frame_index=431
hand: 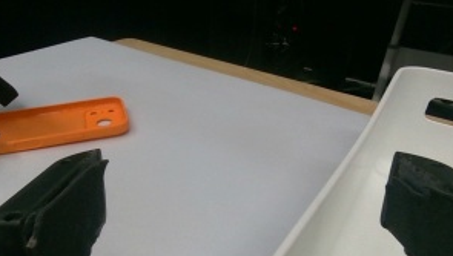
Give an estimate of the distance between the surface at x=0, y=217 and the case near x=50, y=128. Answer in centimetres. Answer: 33.0
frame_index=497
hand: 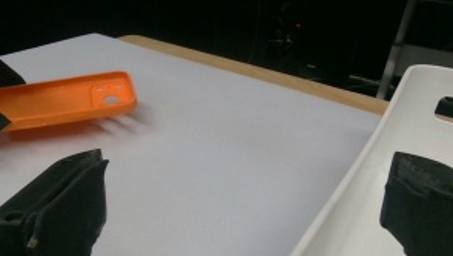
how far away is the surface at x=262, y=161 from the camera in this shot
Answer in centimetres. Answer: 31.3
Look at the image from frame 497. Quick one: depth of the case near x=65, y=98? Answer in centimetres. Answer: 35.6
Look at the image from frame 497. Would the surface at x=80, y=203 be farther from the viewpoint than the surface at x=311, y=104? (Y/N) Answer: N
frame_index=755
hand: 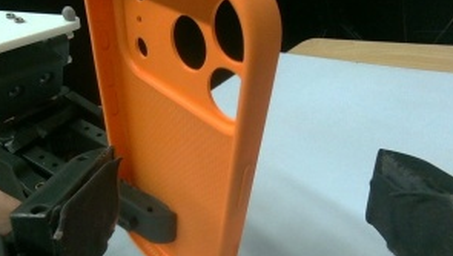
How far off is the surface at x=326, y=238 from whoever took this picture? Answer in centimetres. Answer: 27.2
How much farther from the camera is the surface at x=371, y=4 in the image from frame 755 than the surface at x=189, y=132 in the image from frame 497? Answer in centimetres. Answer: 107.9
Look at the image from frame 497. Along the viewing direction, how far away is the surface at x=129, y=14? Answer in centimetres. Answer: 155.6
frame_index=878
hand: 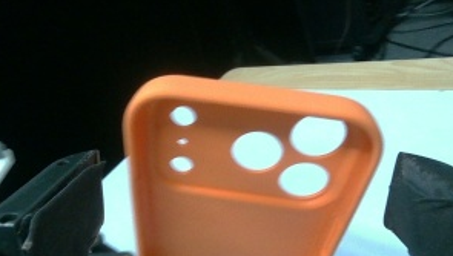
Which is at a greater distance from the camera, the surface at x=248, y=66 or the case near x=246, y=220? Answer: surface at x=248, y=66
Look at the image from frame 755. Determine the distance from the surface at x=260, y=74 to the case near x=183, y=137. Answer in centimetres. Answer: 5.1
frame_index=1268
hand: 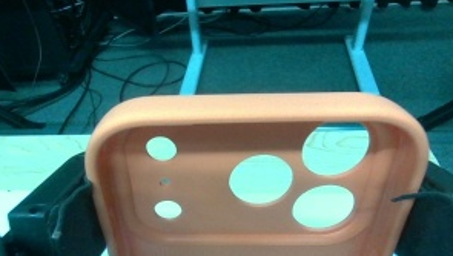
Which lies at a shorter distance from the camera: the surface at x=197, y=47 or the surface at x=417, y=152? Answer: surface at x=417, y=152
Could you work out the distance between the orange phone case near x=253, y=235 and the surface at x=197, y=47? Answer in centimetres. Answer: 162.3
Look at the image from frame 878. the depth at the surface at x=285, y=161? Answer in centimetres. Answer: 10.9
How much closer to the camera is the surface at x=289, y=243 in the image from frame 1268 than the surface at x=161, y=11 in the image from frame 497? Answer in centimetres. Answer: 149.2
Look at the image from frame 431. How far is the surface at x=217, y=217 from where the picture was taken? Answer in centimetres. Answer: 25.2
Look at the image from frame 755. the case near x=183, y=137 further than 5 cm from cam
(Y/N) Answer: Y
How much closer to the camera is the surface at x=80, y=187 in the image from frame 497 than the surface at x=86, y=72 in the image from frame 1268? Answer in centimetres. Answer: 159.6
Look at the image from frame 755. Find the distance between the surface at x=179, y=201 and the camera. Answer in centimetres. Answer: 14.0
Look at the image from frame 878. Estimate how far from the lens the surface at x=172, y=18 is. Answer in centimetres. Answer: 137.7
